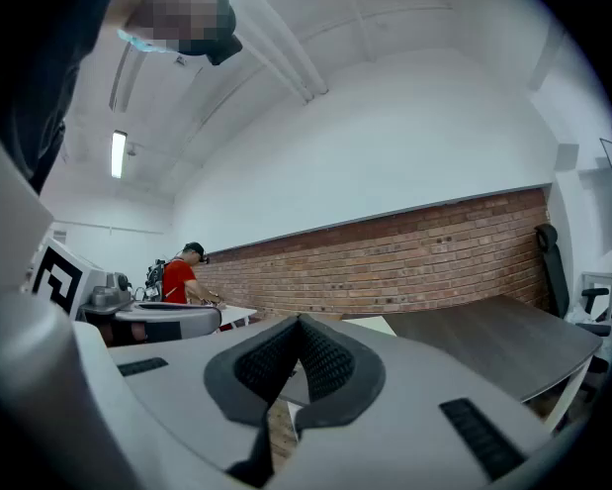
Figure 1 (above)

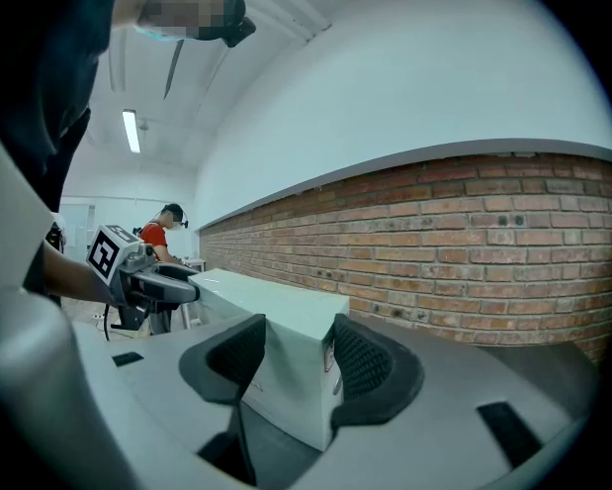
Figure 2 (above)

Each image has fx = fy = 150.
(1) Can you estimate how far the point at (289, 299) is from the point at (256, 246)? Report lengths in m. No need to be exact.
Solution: 1.2m.
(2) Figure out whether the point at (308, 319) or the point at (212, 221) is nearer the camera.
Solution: The point at (308, 319).
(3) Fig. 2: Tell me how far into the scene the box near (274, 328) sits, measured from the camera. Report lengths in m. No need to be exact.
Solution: 0.1m.
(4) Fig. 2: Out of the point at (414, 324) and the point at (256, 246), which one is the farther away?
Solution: The point at (256, 246).
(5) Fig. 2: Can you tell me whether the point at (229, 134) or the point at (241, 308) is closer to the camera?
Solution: The point at (241, 308).
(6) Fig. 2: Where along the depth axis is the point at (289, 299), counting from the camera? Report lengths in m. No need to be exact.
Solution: 0.1m.
